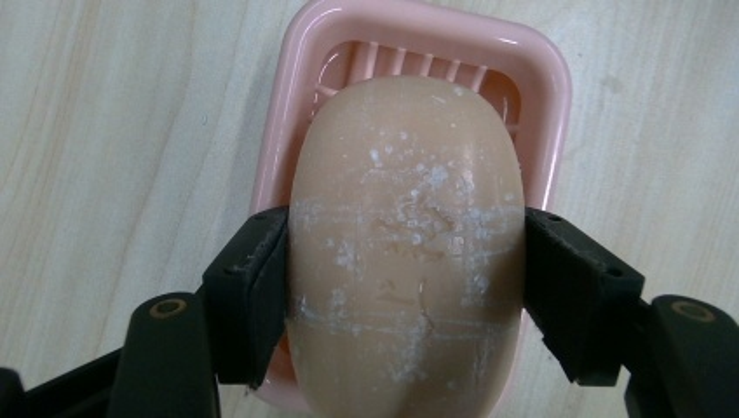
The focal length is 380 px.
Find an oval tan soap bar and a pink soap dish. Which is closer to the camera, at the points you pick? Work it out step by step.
Oval tan soap bar: at (406, 272), depth ≈ 7.5 cm
Pink soap dish: at (354, 40), depth ≈ 11.8 cm
Depths: 7.5 < 11.8
Closer to the camera: oval tan soap bar
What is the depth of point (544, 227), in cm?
8.3
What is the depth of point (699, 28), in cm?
14.2
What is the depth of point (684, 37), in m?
0.142
